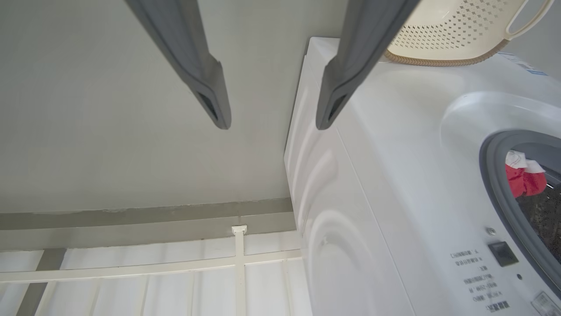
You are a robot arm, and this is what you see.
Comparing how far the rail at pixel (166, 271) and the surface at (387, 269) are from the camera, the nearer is the surface at (387, 269).
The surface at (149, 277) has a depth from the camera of 91.5 centimeters.
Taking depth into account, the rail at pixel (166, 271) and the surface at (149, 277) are 10.2 centimeters apart.
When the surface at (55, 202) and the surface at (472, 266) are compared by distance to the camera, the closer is the surface at (472, 266).
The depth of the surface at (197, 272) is 95.4 centimeters.
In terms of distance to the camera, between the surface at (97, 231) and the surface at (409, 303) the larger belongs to the surface at (97, 231).
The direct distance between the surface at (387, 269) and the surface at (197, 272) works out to 96.1 centimeters.
